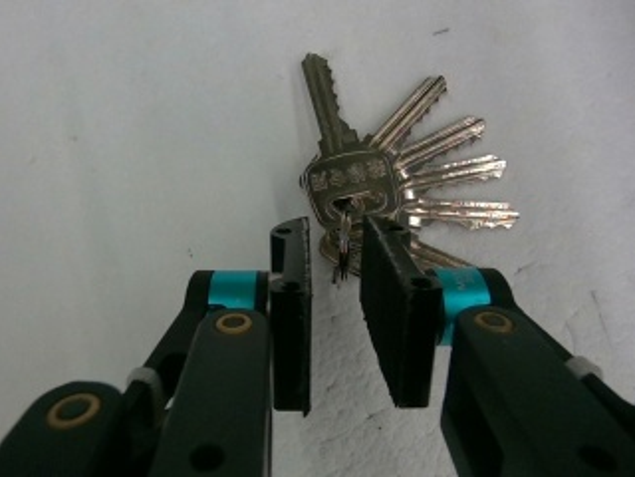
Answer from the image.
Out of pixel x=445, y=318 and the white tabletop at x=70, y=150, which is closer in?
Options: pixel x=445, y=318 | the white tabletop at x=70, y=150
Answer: pixel x=445, y=318
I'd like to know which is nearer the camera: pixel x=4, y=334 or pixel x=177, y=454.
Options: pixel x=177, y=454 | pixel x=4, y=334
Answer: pixel x=177, y=454
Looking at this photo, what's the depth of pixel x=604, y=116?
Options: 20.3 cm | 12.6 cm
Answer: 12.6 cm
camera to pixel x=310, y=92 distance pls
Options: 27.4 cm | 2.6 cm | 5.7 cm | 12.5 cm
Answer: 12.5 cm
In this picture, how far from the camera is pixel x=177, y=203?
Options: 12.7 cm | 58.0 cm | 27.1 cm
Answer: 12.7 cm
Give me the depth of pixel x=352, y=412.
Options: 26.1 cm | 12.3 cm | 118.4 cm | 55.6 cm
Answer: 12.3 cm
